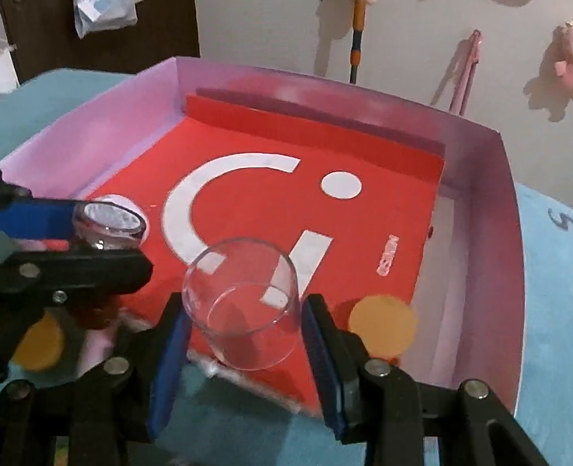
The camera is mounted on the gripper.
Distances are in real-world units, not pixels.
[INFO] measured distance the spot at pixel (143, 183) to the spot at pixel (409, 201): 9 inches
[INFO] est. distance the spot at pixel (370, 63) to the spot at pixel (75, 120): 43 inches
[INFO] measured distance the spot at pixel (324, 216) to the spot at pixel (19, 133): 16 inches
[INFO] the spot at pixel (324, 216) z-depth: 10 inches
